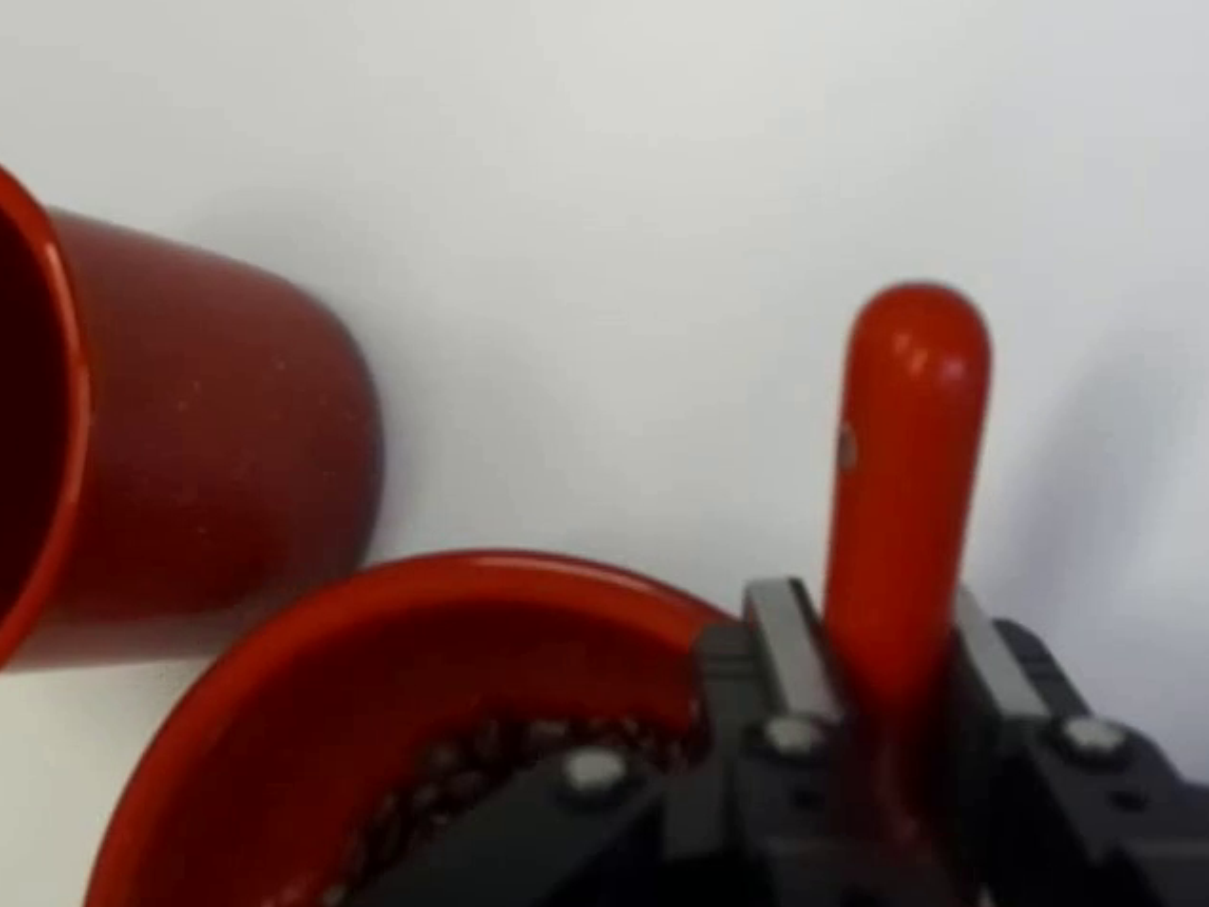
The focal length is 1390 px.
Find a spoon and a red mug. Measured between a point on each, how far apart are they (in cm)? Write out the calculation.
Spoon: at (909, 461), depth ~ 13.9 cm
Red mug: at (187, 432), depth ~ 22.8 cm
Offset in the image plane ~ 9.8 cm
Depth offset = 22.8 - 13.9 = 8.9 cm
Distance = sqrt(offset in the image plane**2 + depth offset**2) = sqrt(9.8**2 + 8.9**2) = 13.2 cm
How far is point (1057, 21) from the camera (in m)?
0.215
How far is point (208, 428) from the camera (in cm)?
23.3
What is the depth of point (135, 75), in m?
0.313
